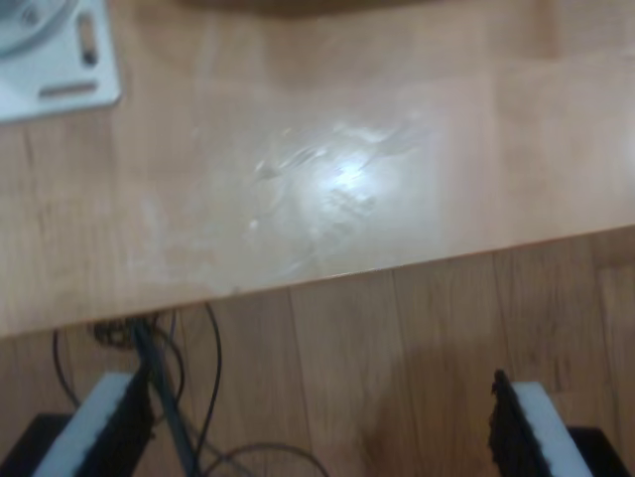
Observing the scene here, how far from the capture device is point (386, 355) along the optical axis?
915 millimetres

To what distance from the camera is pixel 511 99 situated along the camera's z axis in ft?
1.11

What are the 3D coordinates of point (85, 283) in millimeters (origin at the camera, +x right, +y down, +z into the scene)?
(-134, 27, 342)

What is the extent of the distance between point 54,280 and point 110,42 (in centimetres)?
13.6

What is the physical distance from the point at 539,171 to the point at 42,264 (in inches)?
11.13

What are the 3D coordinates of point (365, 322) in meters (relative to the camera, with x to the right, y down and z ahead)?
(0.062, 0.130, 0.912)

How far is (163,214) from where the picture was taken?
346 mm

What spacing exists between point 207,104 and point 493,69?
0.16m

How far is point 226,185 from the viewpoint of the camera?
1.144 ft

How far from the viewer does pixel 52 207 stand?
34.1cm

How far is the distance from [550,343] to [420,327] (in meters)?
0.20

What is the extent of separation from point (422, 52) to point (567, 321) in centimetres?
71.9

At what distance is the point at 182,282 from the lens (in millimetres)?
346

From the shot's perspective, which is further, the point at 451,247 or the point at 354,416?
the point at 354,416

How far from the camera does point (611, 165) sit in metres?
0.34

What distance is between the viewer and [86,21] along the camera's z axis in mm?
330

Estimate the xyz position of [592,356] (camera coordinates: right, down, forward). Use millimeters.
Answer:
(414, 185, 940)

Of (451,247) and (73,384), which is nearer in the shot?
(451,247)

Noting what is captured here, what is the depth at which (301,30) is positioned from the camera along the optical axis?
0.34m

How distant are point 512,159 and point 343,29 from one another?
0.12m
